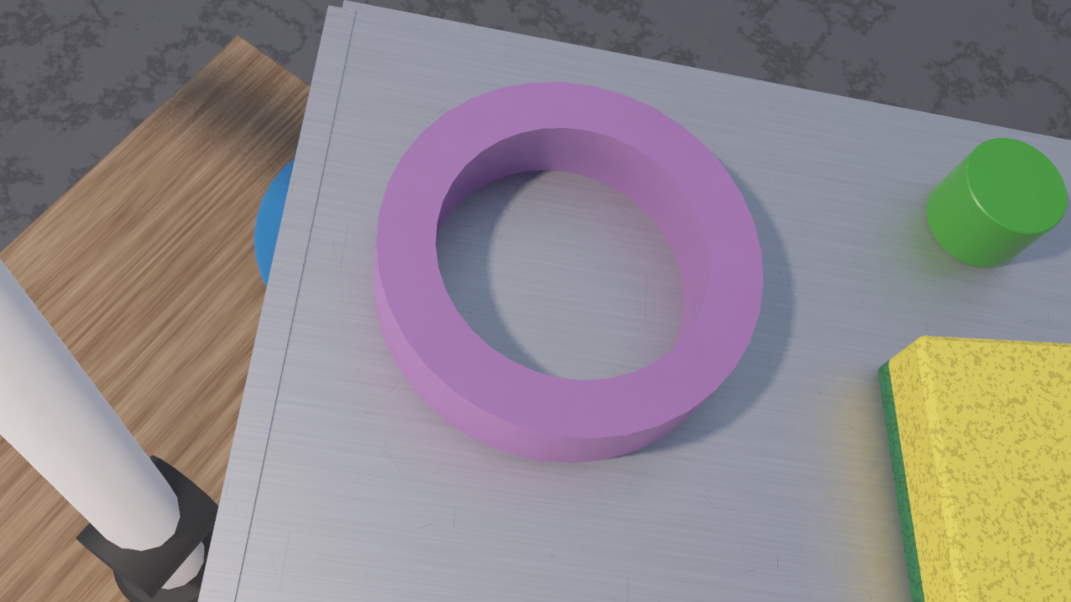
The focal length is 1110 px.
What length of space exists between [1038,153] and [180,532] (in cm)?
46.2

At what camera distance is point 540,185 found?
0.335m

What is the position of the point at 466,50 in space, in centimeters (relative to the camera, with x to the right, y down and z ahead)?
(-2.2, -7.9, 34.9)

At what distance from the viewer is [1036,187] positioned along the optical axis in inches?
13.23

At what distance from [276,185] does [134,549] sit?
0.321 meters

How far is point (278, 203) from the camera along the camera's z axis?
0.816 metres

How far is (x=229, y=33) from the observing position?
6.027ft

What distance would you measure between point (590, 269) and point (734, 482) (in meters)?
0.074

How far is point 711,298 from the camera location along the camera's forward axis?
0.990ft

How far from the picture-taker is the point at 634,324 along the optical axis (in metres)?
0.322

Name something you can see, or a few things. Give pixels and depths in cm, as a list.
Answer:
- cylinder (996,202): 33.1 cm

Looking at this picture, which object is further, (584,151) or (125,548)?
(125,548)

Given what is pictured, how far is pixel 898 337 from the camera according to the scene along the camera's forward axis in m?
0.336

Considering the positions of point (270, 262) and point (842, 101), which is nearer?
point (842, 101)

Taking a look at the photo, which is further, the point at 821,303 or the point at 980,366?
the point at 821,303

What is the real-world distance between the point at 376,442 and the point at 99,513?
0.974 ft

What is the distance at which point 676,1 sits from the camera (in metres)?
2.034

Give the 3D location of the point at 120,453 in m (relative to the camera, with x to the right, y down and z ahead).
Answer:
(-0.189, 0.070, 0.504)
